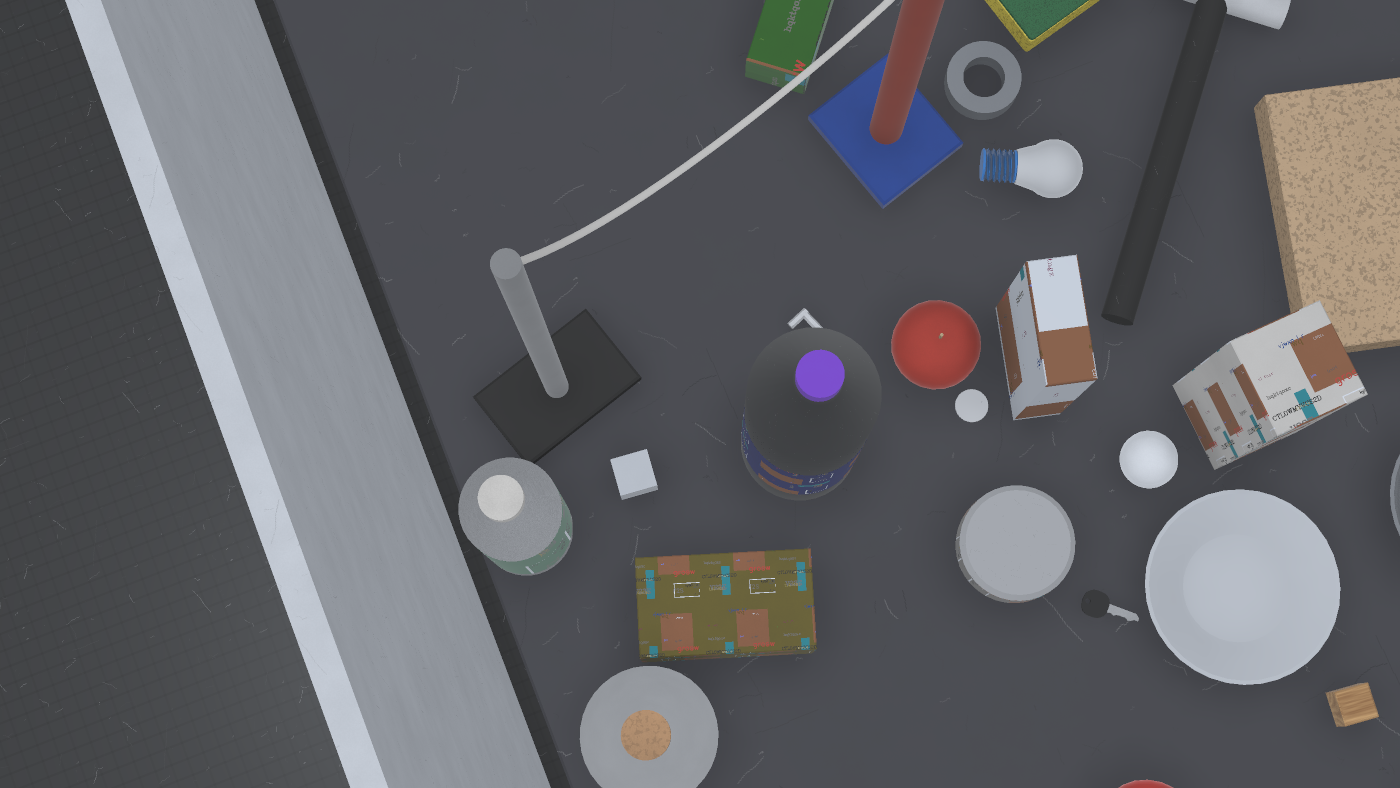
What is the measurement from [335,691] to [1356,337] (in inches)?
32.26

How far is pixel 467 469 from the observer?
165.5cm

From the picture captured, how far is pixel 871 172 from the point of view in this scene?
1.675 meters

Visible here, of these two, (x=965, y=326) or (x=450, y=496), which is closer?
(x=965, y=326)

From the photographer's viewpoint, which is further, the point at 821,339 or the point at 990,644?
the point at 990,644

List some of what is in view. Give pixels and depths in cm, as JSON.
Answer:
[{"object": "box", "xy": [725, 605], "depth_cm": 156.2}]

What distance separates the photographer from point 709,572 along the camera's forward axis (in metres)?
1.565

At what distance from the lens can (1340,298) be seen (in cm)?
163.7

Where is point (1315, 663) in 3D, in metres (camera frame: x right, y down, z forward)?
(0.456, 0.200, 1.630)

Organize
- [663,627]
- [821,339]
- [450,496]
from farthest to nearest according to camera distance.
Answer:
[450,496]
[663,627]
[821,339]

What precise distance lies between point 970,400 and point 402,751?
536 millimetres

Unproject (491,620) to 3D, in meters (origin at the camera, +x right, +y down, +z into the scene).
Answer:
(-0.233, 0.253, 2.455)

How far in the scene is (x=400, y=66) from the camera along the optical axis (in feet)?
5.592

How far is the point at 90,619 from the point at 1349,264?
1.464 meters

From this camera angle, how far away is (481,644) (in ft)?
7.372

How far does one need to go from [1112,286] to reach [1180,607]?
9.64 inches

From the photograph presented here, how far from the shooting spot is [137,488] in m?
2.479

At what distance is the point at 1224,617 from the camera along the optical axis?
1632 millimetres
